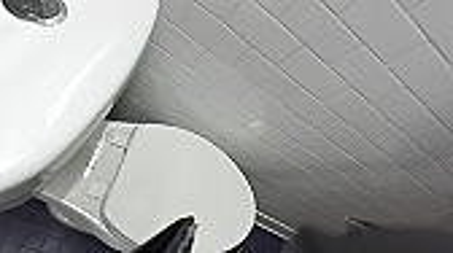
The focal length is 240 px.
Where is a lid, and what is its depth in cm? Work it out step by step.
Pixel: (179, 181)
Edges: (122, 169), (250, 225)
Span in the image = √((250 - 122)² + (225 - 169)²) = 140 px
True span ≈ 40.9 cm
Depth = focal length · true span / span in the image = 240 · 40.9 / 140 = 70.1 cm
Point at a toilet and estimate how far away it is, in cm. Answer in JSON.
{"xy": [146, 176], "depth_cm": 66.5}
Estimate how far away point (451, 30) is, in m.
0.42
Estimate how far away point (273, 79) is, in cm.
58.7
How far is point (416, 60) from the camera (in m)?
0.47
